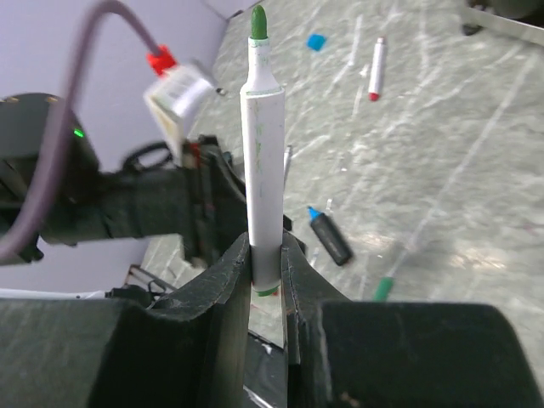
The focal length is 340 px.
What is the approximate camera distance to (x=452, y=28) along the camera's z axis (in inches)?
16.64

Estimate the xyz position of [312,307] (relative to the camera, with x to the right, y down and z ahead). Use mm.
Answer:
(7, 23, 73)

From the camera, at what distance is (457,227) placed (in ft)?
1.12

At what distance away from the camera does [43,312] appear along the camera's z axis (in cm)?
3.3

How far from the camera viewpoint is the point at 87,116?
0.73m

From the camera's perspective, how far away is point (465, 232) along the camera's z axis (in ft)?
1.10

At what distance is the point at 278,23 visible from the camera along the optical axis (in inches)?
28.82

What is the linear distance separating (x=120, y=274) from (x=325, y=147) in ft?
1.98

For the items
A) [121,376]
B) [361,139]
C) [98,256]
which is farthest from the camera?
[98,256]

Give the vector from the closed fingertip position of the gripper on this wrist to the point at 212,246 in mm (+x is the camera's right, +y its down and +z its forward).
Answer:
(-45, 15, 105)

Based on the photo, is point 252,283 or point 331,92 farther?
point 331,92

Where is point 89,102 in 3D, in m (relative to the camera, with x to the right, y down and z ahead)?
(-0.416, -0.220, 0.729)

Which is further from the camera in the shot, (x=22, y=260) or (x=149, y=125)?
(x=149, y=125)

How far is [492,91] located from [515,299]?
0.22m

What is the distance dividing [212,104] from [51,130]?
659 millimetres

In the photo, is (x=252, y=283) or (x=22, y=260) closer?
(x=252, y=283)

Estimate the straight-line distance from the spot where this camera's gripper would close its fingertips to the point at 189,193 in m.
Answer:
0.12

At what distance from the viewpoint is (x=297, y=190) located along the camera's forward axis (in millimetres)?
518

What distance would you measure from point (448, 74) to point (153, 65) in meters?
0.34

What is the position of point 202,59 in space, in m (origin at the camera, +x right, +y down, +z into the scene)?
(-0.208, -0.391, 0.912)

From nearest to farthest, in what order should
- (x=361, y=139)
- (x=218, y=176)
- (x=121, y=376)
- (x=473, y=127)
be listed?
(x=121, y=376) → (x=218, y=176) → (x=473, y=127) → (x=361, y=139)

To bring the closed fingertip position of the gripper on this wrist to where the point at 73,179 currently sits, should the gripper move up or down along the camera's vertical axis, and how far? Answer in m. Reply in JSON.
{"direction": "up", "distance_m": 0.034}

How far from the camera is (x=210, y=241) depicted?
0.831ft

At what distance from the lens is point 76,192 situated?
0.23 m

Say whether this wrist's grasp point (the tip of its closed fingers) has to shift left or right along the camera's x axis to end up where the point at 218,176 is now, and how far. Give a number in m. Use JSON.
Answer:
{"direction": "left", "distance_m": 0.039}

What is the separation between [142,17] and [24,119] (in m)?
0.74

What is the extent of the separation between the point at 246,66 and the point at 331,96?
1.020ft
